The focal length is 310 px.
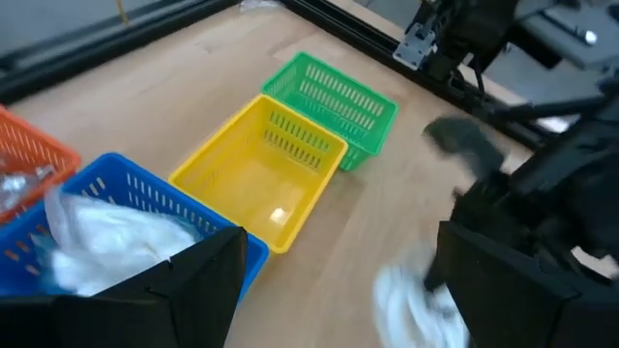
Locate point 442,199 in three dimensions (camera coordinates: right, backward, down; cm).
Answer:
(17.3, -41.6, 3.0)

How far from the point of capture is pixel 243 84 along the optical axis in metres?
0.430

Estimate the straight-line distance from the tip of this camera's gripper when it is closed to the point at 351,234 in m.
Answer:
0.240

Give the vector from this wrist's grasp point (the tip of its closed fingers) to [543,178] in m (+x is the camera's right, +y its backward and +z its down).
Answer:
(0.132, -0.081, -0.018)

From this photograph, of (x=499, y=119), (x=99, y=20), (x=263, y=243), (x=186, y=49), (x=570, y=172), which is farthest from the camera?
(x=99, y=20)

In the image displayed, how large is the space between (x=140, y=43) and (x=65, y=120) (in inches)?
5.93

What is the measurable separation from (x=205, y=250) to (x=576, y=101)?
61.4 cm

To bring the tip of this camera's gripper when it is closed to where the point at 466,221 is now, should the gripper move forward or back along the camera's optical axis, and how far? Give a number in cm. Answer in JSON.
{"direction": "forward", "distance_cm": 10.4}

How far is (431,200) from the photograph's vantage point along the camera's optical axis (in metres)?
0.409

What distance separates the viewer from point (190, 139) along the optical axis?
35.2 cm

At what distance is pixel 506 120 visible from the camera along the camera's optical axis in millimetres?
548

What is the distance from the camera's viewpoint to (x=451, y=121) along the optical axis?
190mm

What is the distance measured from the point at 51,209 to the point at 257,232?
0.164 m

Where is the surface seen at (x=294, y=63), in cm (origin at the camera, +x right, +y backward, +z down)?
(-2.3, -40.9, -14.9)

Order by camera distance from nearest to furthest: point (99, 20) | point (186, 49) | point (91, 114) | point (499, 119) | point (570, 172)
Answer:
point (570, 172)
point (91, 114)
point (186, 49)
point (499, 119)
point (99, 20)

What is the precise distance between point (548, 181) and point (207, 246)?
0.202 m

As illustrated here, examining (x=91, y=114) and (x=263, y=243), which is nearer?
(x=263, y=243)

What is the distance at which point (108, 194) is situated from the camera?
0.258 metres

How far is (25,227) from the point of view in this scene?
0.206 metres

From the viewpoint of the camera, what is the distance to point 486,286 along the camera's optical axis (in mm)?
80

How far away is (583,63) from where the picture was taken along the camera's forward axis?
28.80 inches

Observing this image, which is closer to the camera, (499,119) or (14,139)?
(14,139)

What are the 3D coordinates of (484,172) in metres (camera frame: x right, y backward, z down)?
(0.102, -0.185, -0.003)

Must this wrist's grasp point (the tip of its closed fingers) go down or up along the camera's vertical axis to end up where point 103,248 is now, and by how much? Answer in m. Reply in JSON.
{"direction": "down", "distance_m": 0.024}

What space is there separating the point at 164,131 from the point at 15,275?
184 mm

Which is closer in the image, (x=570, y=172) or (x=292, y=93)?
(x=570, y=172)

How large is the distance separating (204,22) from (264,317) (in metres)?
0.440
